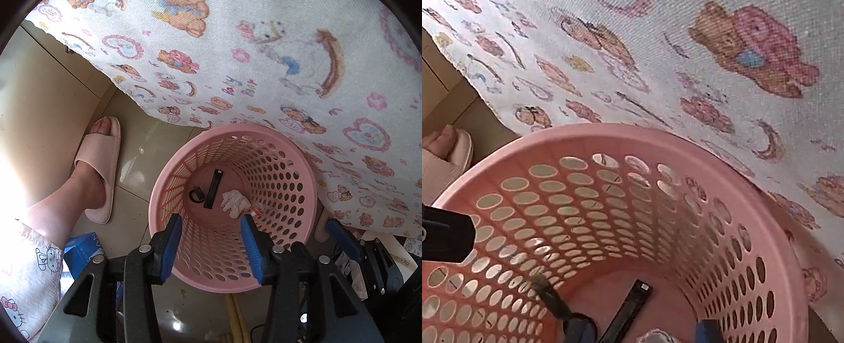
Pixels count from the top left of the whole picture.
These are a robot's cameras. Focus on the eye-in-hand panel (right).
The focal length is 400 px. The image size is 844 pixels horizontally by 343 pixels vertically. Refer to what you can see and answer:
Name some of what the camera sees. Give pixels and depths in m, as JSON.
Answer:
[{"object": "flat black strip", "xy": [623, 324], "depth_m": 0.385}]

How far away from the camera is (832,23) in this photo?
60 mm

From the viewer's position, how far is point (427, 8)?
22.7cm

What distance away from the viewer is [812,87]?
0.270 ft

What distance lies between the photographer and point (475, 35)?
0.235m

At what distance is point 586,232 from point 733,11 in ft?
0.946

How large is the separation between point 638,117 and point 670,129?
2.0 cm

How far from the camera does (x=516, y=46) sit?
0.703ft

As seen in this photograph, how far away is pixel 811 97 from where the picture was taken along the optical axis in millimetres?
87

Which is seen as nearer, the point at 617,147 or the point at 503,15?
the point at 503,15

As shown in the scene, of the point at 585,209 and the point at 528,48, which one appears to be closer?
the point at 528,48

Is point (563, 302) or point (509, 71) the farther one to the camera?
point (563, 302)

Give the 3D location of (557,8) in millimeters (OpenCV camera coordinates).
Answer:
(-28, -61, 135)

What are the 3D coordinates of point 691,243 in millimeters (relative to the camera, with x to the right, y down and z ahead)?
(47, 57, 307)

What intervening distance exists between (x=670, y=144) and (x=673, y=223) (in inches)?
3.77

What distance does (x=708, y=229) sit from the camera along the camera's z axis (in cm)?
26.9

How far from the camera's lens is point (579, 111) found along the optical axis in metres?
0.284

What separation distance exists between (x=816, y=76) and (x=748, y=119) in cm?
4.8
